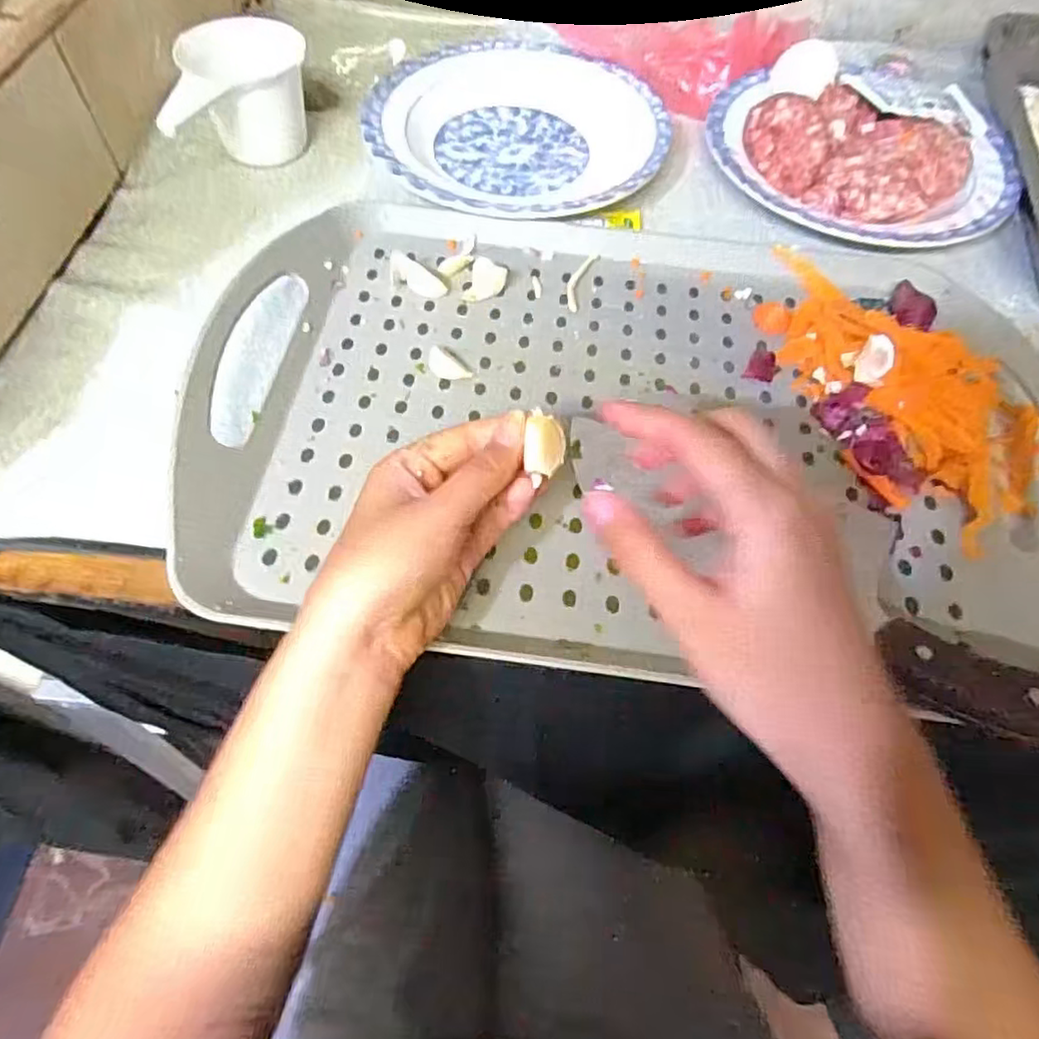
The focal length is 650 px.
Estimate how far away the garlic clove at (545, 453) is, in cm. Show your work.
Edge pixels: (541, 410), (537, 488)
True span ≈ 3.3 cm
Span in the image = √((541 − 537)² + (488 − 410)²) = 78 px
Distance = focal length × true span / span in the image = 650 × 3.3 / 78 = 27.5 cm
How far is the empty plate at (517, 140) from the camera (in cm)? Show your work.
Edge pixels: (363, 105), (669, 152)
True span ≈ 22.8 cm
Span in the image = √((669 − 363)² + (152 − 105)²) = 310 px
Distance = focal length × true span / span in the image = 650 × 22.8 / 310 = 47.8 cm
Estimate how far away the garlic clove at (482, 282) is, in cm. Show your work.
Edge pixels: (486, 257), (472, 303)
True span ≈ 3.0 cm
Span in the image = √((486 − 472)² + (303 − 257)²) = 48 px
Distance = focal length × true span / span in the image = 650 × 3.0 / 48 = 40.6 cm
